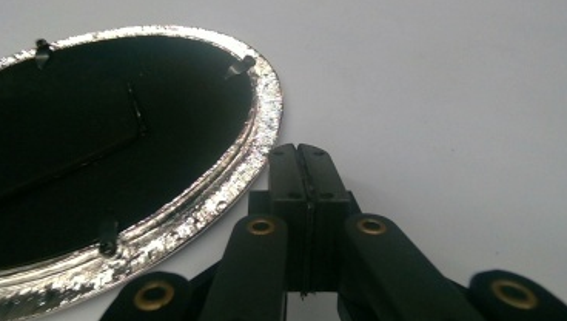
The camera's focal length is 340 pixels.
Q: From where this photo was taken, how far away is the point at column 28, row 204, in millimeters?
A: 117
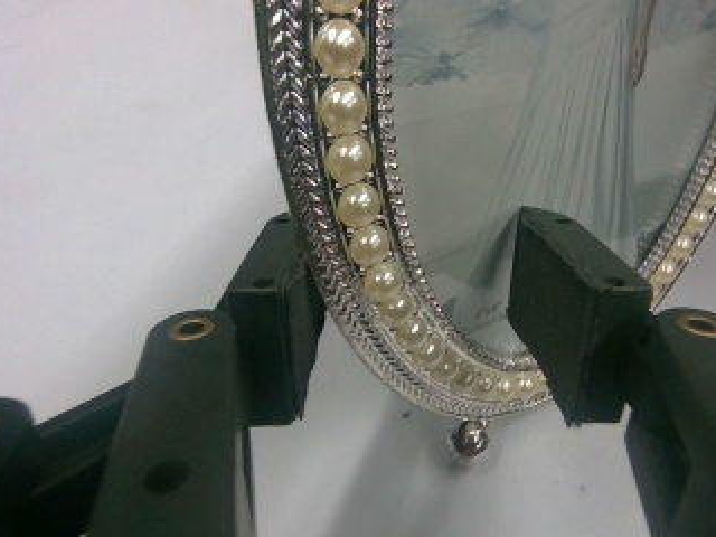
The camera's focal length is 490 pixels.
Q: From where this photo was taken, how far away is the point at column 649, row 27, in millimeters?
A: 99
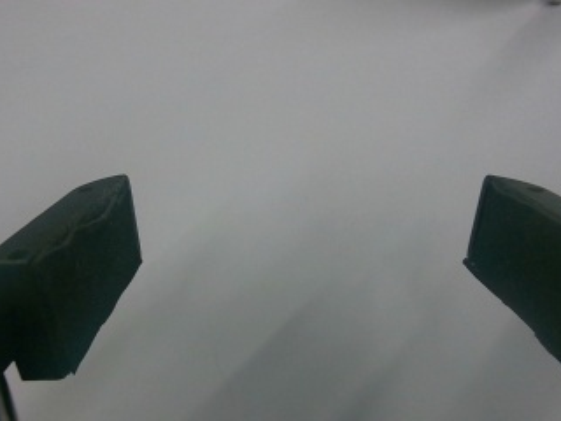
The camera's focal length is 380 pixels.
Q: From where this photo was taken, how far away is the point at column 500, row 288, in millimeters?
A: 85
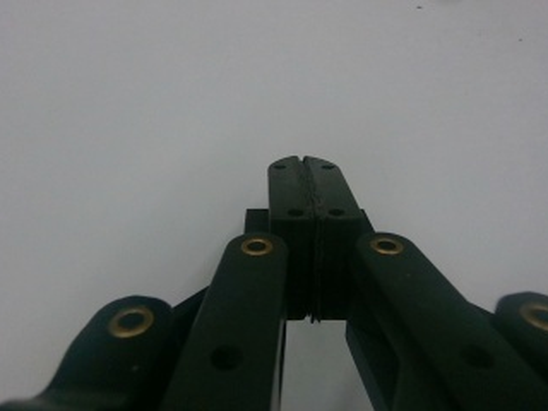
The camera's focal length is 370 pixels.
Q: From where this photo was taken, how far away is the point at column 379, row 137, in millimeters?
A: 154
